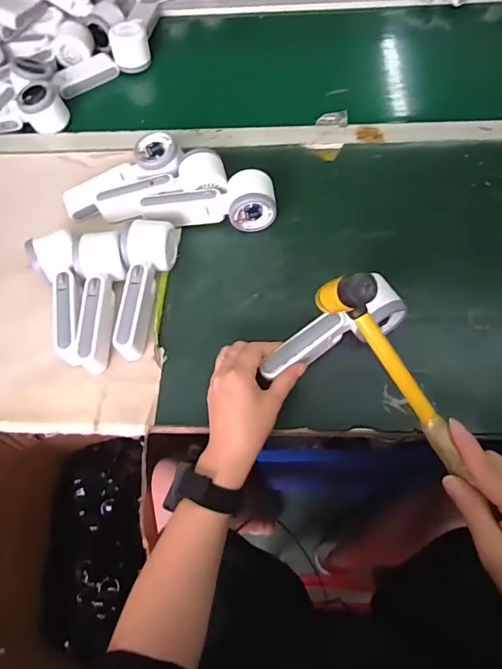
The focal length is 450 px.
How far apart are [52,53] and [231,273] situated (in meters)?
0.50

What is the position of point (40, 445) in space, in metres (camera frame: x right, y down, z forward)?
(-0.418, 0.219, 0.897)

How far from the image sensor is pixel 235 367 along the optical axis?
16.47 inches

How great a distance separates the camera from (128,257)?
51.6 cm

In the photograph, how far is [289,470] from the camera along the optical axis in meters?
1.03

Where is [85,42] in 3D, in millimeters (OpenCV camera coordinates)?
(-266, -467, 724)

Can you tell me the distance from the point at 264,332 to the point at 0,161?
449 mm

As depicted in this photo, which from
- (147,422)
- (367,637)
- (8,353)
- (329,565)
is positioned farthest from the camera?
(329,565)

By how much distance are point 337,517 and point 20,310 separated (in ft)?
2.65

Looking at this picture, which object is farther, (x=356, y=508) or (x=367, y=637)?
(x=356, y=508)

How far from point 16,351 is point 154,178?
264mm

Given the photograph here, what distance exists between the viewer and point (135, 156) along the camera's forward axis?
22.79 inches

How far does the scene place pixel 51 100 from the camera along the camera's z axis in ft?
2.17

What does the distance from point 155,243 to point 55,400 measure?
0.669 feet

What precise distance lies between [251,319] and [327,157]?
0.878 ft

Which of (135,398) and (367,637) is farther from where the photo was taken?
(367,637)

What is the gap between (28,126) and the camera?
0.67 metres

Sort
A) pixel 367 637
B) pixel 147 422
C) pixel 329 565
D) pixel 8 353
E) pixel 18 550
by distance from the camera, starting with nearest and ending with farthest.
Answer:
pixel 147 422, pixel 8 353, pixel 367 637, pixel 18 550, pixel 329 565

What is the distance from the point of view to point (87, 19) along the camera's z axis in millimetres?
728

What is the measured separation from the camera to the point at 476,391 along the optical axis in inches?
18.13

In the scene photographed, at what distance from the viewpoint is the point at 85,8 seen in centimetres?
73.0

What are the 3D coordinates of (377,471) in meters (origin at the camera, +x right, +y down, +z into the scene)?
(0.268, 0.290, 0.961)

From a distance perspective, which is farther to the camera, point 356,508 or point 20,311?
point 356,508
